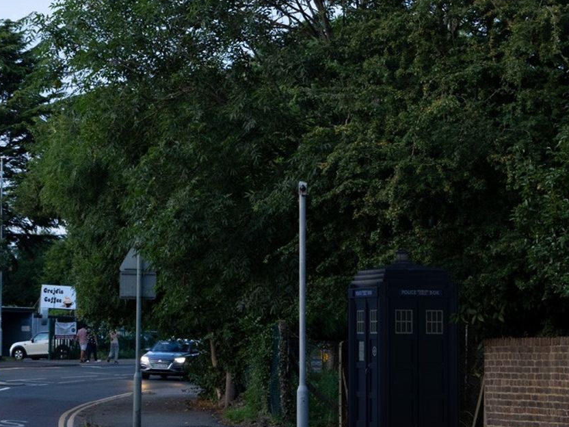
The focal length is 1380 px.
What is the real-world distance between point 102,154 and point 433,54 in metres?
8.08

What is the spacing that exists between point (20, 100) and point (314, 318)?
164 ft

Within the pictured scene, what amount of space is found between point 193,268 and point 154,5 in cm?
470

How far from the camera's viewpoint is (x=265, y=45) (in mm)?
23730

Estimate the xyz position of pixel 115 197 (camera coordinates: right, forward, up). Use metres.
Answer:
(-3.81, 31.16, 0.36)

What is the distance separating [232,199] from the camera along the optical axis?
23170 millimetres

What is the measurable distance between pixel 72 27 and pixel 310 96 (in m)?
5.05

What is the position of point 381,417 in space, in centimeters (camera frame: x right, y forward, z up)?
(140, 2010, -294)

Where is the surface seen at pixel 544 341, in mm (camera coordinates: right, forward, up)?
(3423, 18397, -1692)

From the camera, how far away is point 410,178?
62.8 feet

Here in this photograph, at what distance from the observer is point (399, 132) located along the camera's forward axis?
20.1 m

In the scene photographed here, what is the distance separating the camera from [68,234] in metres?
34.2

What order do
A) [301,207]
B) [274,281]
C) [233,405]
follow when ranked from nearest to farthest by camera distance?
[301,207] → [274,281] → [233,405]

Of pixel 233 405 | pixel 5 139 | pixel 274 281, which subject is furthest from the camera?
pixel 5 139

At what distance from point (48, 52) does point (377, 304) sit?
348 inches

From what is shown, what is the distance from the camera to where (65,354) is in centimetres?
7146

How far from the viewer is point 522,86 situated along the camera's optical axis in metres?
20.2

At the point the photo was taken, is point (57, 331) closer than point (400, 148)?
No

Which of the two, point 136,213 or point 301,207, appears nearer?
point 301,207

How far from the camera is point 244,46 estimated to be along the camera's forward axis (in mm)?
24233

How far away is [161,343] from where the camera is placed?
53.4 metres

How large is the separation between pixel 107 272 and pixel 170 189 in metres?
9.37
